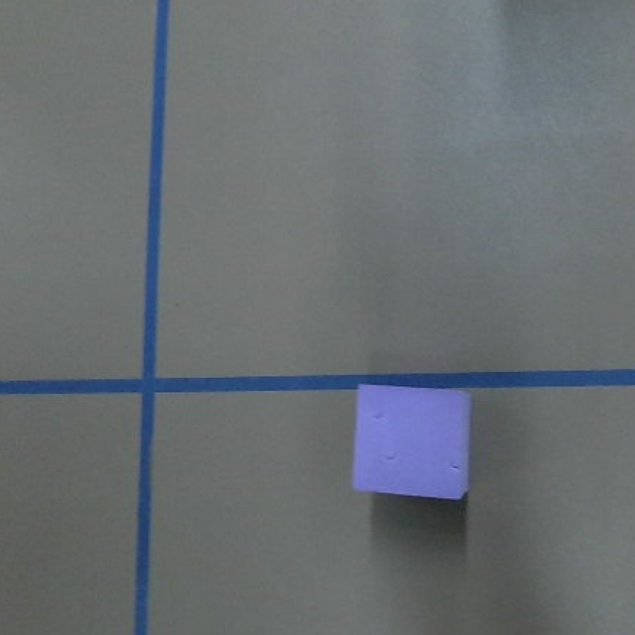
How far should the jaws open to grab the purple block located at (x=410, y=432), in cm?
6.4 cm.
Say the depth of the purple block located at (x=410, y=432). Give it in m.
0.381 m.
